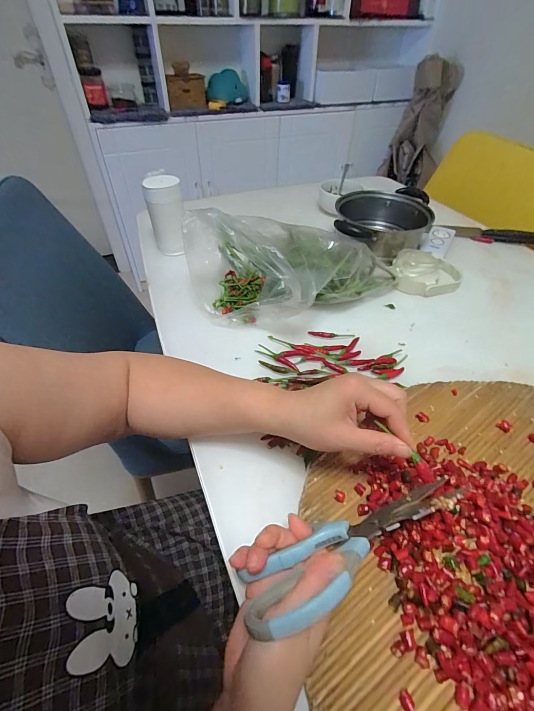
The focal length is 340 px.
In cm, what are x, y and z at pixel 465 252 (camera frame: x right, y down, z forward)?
(41.2, -21.3, 69.8)

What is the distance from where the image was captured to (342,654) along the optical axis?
0.259m

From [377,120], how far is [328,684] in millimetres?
2049

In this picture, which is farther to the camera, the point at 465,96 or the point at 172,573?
the point at 465,96

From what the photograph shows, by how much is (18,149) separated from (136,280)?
73.4 cm

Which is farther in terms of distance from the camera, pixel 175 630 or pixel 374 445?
pixel 175 630

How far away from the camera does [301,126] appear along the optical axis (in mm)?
1577

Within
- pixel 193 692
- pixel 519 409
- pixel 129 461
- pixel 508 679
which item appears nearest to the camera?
pixel 508 679

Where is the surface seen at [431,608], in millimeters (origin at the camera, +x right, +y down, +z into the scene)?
(132, 204, 270)

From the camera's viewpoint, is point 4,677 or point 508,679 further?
point 508,679

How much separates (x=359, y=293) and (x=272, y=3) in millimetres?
1659

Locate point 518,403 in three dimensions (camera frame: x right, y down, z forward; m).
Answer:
(0.319, 0.061, 0.426)

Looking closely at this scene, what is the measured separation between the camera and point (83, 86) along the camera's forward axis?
1.232 metres

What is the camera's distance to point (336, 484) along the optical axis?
1.161 ft

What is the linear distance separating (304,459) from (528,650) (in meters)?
0.223

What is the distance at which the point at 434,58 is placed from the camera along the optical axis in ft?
4.615

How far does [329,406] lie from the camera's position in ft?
1.009

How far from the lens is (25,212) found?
58.5cm

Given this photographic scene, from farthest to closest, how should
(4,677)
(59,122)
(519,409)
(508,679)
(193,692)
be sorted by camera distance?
(59,122) → (519,409) → (193,692) → (508,679) → (4,677)

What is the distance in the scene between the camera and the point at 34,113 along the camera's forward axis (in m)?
1.424

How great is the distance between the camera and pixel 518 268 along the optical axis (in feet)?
2.177

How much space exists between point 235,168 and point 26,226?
1.237 meters

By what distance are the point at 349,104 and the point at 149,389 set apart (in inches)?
70.98
